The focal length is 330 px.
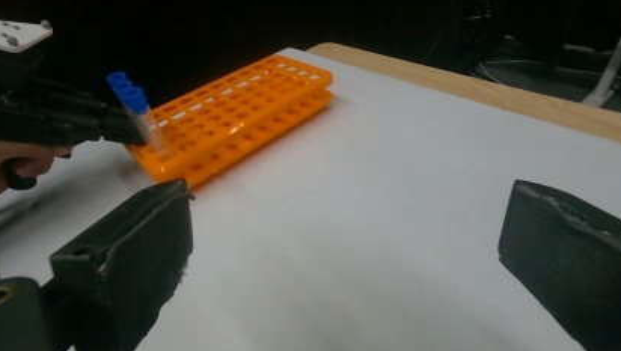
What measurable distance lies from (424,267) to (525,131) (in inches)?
8.38

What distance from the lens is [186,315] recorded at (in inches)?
9.62

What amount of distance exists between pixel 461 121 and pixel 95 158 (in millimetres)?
458

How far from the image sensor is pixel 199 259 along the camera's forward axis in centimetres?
28.2

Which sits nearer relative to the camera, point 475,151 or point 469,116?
point 475,151

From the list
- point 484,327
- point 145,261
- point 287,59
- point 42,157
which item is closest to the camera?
point 145,261

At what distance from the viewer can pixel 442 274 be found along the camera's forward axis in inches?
9.52

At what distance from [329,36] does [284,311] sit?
157.2 cm

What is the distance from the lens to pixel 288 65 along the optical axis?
1.458 ft

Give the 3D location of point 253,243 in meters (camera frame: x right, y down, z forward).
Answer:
(-0.049, 0.059, 0.287)

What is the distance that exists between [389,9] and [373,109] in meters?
1.222

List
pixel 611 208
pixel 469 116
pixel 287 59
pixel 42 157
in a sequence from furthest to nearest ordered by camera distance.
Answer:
pixel 287 59 > pixel 469 116 > pixel 42 157 > pixel 611 208

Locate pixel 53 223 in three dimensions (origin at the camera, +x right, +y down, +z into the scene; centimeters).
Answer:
(-26.8, 5.0, 34.0)

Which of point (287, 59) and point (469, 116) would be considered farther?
point (287, 59)

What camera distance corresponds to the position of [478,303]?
22.3cm

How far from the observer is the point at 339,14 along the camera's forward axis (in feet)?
5.025

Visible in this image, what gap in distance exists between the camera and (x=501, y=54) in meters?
1.814

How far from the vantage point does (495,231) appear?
26.3 centimetres

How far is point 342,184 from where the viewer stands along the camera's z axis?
1.072 ft

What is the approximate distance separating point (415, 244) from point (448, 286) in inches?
1.62

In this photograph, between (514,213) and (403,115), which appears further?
(403,115)

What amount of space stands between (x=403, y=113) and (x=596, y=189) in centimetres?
20.3

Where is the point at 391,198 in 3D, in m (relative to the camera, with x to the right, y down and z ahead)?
(0.075, 0.021, 0.306)
